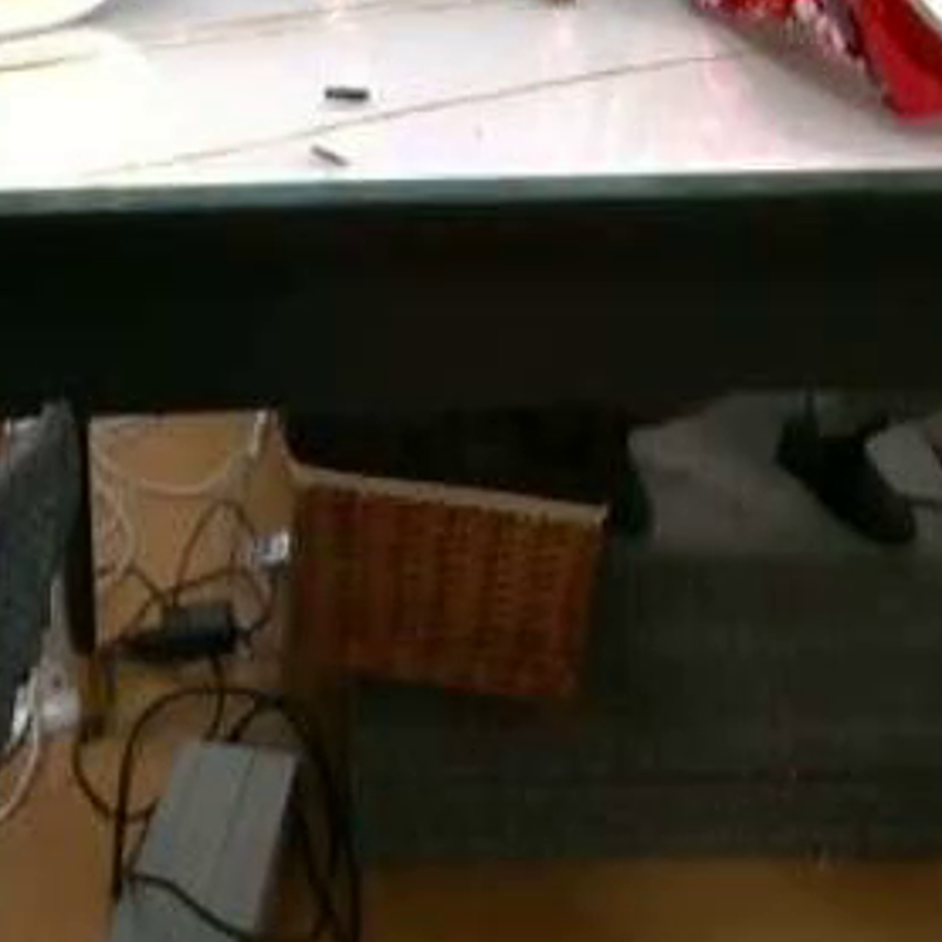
the wicker basket longest dimension: 29.3 cm
